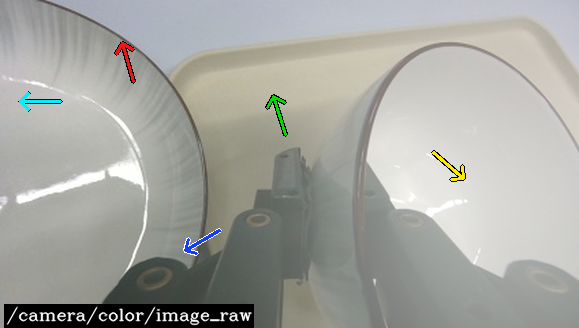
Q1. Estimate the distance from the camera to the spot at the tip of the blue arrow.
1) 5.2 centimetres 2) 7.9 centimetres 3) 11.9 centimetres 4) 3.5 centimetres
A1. 3) 11.9 centimetres

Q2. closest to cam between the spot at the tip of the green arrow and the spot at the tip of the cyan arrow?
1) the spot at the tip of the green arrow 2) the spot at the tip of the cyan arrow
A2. 2) the spot at the tip of the cyan arrow

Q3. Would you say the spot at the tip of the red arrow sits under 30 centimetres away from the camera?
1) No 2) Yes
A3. 2) Yes

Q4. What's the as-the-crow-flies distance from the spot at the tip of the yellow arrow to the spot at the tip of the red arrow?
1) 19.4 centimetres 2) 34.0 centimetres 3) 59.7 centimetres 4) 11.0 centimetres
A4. 1) 19.4 centimetres

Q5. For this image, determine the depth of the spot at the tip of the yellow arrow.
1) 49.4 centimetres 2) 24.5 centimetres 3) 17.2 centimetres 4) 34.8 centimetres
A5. 3) 17.2 centimetres

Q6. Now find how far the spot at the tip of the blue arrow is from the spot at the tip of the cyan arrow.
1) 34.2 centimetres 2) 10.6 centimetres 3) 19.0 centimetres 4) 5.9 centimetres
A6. 2) 10.6 centimetres

